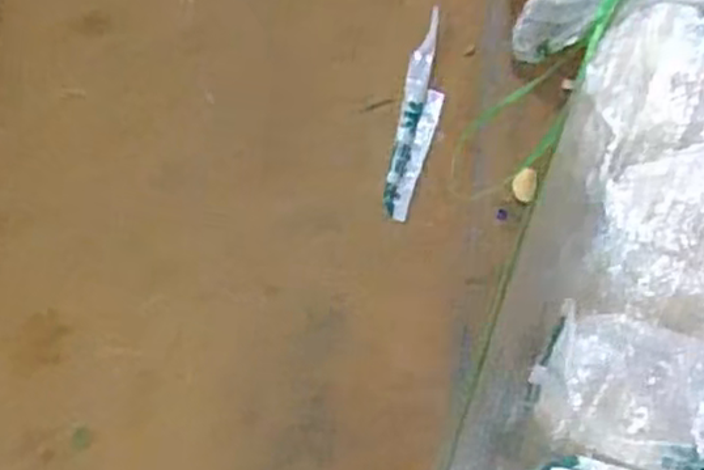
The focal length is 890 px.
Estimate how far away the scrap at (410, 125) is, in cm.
77.5
